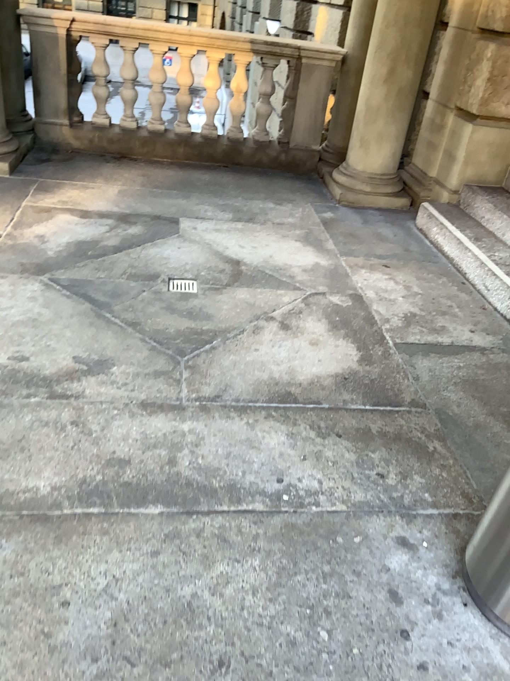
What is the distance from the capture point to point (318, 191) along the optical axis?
465 centimetres

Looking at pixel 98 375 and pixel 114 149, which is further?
pixel 114 149

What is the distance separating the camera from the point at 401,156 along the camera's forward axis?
4590mm

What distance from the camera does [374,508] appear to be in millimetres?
1775

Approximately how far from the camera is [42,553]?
4.94ft

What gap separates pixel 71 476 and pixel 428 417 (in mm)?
1330

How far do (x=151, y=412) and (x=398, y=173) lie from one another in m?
3.35

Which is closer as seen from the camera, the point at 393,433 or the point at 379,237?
the point at 393,433

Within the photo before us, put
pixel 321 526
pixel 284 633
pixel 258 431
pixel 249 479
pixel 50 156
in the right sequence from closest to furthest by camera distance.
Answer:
pixel 284 633
pixel 321 526
pixel 249 479
pixel 258 431
pixel 50 156

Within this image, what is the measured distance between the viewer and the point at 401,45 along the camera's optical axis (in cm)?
394

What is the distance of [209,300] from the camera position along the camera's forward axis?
2826 mm

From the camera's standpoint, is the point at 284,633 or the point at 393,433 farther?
the point at 393,433

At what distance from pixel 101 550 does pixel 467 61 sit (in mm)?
3839

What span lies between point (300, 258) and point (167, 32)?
2324 mm

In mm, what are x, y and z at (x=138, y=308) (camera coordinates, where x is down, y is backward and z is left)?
(-115, -2668, 546)

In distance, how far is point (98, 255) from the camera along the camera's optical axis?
3.12 meters

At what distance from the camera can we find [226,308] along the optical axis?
2775 mm

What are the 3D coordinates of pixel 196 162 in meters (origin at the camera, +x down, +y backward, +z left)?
(-1.47, -4.89, 0.50)

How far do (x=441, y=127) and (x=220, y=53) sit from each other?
6.05 ft

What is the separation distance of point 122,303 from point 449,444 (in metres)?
1.57

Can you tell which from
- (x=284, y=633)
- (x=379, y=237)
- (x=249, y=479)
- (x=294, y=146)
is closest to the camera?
(x=284, y=633)

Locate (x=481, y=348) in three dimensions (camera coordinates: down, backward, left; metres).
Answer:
(0.07, -2.69, -1.08)

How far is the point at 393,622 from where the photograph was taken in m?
1.46
